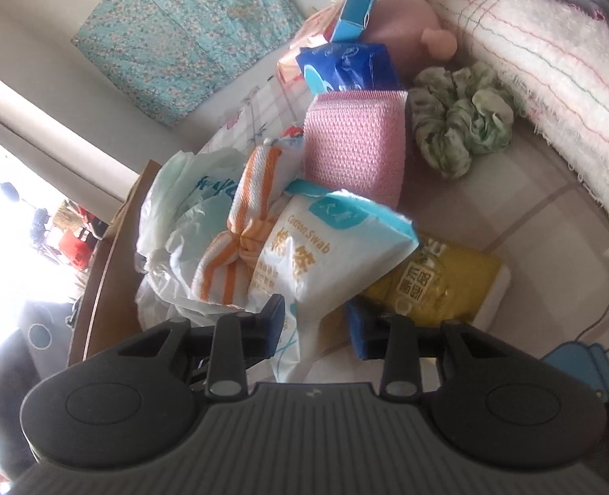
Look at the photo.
Query: what depth is the green scrunchie located at (461, 119) at
In cm, please.
Result: 15.4 centimetres
Query: what depth is point (350, 16) at
In cm, please.
Result: 17.8 centimetres
Query: what depth is the yellow tissue pack located at (433, 283) at
In cm, please.
Result: 12.6 centimetres
Query: what depth is point (214, 205) at
In cm, please.
Result: 25.7 centimetres
Query: what depth is point (418, 47) at
In cm, please.
Result: 17.9 centimetres
Query: what depth is point (413, 365) at
In cm, please.
Result: 6.6 centimetres
Query: how far past point (505, 246) is point (284, 157), depth-wise
In cm, please.
Result: 7.7 centimetres
Query: Give me the range from the camera to point (381, 64). In cm, please.
Result: 16.8 centimetres
